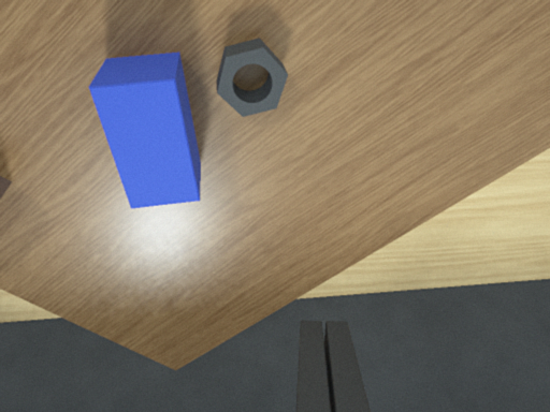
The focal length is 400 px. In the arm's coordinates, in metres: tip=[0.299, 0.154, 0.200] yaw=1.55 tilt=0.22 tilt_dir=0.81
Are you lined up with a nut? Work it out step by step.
Nut: pixel (260, 94)
Where the gripper would land: (252, 76)
Offset right in the image ≈ 0.004 m
Offset up in the image ≈ -0.007 m
Image right, in the arm's axes = (cos(yaw), sin(yaw)) = (cos(1.55), sin(1.55)) = (0.021, 1.000)
Image up, in the arm's axes = (-sin(yaw), cos(yaw)) = (-1.000, 0.021)
Move = offset right × image right + offset up × image up = 0.004 × (0.021, 1.000) + (-0.007) × (-1.000, 0.021) = (0.007, 0.004) m
New position = tip + move = (0.299, 0.154) + (0.007, 0.004) = (0.306, 0.158) m
Length of the move = √(0.007² + 0.004²) = 0.008 m
Lined up (within 0.02 m)? 0.008 < 0.02, so yes
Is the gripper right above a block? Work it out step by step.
Block: pixel (149, 128)
Where the gripper would land: (252, 76)
Offset right in the image ≈ -0.061 m
Offset up in the image ≈ -0.008 m
Image right, in the arm's axes = (cos(yaw), sin(yaw)) = (cos(1.55), sin(1.55)) = (0.021, 1.000)
Image up, in the arm's axes = (-sin(yaw), cos(yaw)) = (-1.000, 0.021)
Move = offset right × image right + offset up × image up = -0.061 × (0.021, 1.000) + (-0.008) × (-1.000, 0.021) = (0.007, -0.061) m
New position = tip + move = (0.299, 0.154) + (0.007, -0.061) = (0.306, 0.093) m
Length of the move = √(0.007² + (-0.061)²) = 0.061 m
Lined up (within 0.02 m)? 0.061 ≥ 0.02, so no
